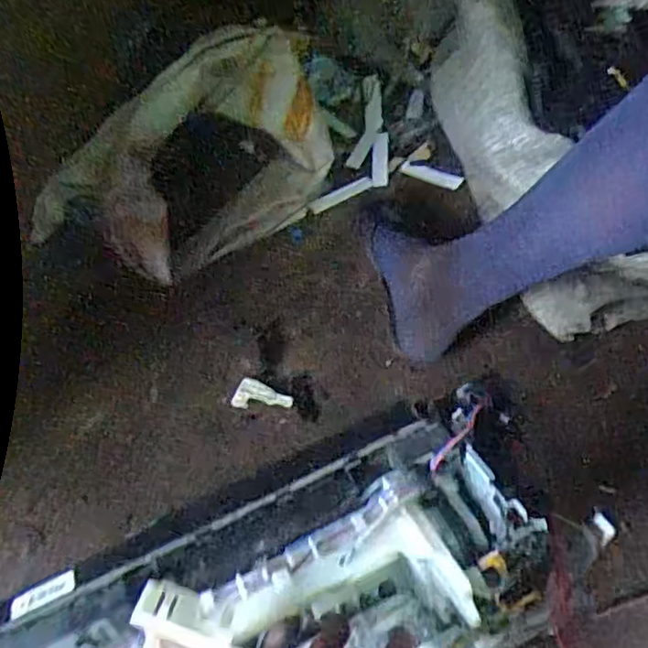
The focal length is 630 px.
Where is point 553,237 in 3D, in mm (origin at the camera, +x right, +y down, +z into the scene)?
(252, -95, 690)

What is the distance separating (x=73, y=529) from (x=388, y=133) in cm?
72.4

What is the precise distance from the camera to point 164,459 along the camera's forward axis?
743 millimetres

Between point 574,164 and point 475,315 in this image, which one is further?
point 475,315

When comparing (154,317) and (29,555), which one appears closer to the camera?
(29,555)

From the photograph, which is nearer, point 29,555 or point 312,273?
point 29,555

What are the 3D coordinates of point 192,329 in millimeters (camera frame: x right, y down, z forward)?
(-171, 7, 818)

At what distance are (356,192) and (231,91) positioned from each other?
9.11 inches

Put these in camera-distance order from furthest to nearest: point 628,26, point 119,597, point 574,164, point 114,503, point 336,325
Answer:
point 628,26 > point 336,325 > point 114,503 > point 574,164 > point 119,597

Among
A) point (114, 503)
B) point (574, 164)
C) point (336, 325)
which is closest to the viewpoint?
point (574, 164)

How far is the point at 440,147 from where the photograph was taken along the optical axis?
3.133 ft

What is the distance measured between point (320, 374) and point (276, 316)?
109mm

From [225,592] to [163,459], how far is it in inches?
16.55

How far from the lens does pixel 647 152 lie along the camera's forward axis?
1.999 feet

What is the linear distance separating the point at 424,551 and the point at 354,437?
396 mm

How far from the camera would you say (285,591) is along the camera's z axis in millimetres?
329

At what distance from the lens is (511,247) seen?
704mm

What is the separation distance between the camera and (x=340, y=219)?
932 mm

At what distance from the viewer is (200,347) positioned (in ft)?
2.649

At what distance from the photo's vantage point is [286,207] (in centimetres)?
94.6

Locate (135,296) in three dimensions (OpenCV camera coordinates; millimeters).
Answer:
(-248, -37, 825)

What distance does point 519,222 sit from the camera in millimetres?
682

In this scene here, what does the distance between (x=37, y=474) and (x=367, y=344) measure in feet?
1.384
